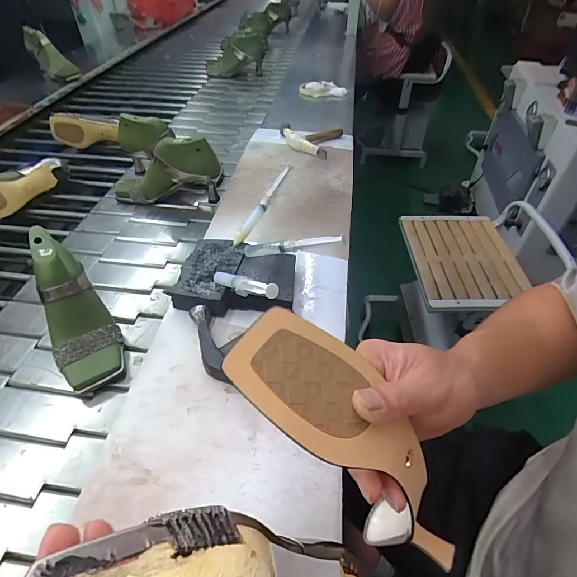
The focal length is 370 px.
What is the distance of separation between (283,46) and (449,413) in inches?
79.87

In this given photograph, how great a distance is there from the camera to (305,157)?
84.6 cm

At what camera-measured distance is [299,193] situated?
28.84 inches

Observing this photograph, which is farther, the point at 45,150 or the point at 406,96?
the point at 406,96

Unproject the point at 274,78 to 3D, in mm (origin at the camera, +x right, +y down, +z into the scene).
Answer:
(-57, -836, 1493)

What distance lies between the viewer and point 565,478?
278 mm

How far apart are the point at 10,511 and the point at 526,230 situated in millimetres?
1584

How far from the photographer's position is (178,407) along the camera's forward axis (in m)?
0.43

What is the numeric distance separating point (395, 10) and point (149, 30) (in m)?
1.31

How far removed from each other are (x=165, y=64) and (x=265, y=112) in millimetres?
793

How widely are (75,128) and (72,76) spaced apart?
0.51 m

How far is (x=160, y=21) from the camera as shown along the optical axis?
209.0 cm

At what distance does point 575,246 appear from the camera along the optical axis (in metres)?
1.39

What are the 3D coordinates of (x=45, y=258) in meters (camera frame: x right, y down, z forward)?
(-0.319, -0.040, 0.492)

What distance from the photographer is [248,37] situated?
137.8 centimetres

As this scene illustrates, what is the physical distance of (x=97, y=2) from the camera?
1.80 m

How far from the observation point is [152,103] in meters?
1.29

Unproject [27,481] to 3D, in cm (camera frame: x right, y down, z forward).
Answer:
(-29.4, 21.7, 42.3)

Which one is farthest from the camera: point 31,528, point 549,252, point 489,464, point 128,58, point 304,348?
point 128,58

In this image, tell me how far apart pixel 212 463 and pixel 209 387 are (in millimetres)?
89

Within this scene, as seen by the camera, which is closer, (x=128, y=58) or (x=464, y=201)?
(x=128, y=58)

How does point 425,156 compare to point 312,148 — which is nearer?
point 312,148

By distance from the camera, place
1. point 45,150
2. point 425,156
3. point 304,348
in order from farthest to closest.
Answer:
1. point 425,156
2. point 45,150
3. point 304,348
